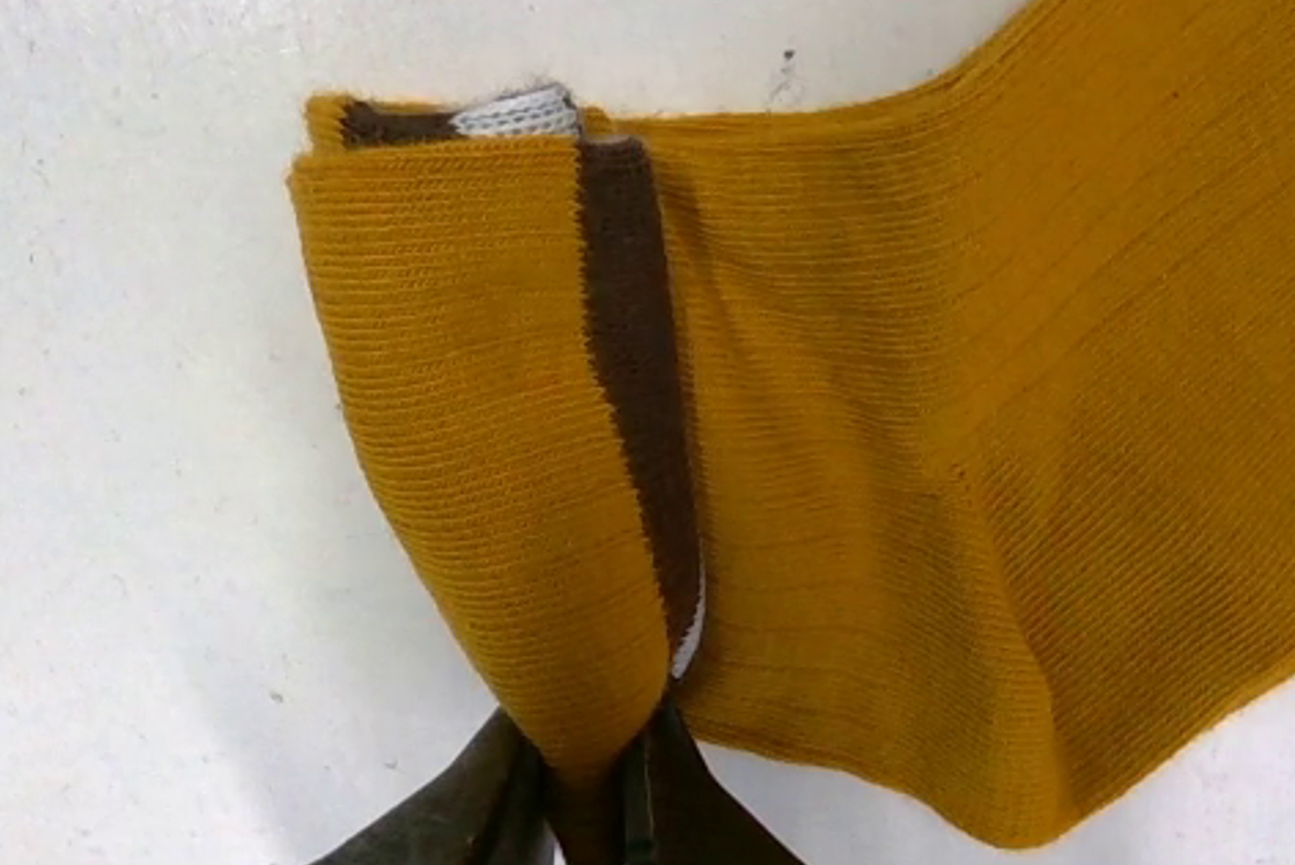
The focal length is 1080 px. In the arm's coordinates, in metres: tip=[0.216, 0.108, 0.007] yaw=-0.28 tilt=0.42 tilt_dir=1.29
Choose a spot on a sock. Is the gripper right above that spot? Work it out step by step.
Sock: at (1032, 383)
Going straight down, the gripper lands at: (593, 691)
Gap right in the image ≈ 0.052 m
Gap up in the image ≈ 0.047 m
Image right, in the arm's axes = (cos(yaw), sin(yaw)) = (cos(-0.28), sin(-0.28)) = (0.961, -0.276)
Image up, in the arm's axes = (-sin(yaw), cos(yaw)) = (0.276, 0.961)
Move = gap right · image right + gap up · image up = 0.052 · (0.961, -0.276) + 0.047 · (0.276, 0.961) = (0.063, 0.031) m
Target = tip + move = (0.216, 0.108) + (0.063, 0.031) = (0.279, 0.139) m
Distance to move = √(0.063² + 0.031²) = 0.070 m
Lined up (within 0.02 m)? 0.070 ≥ 0.02, so no
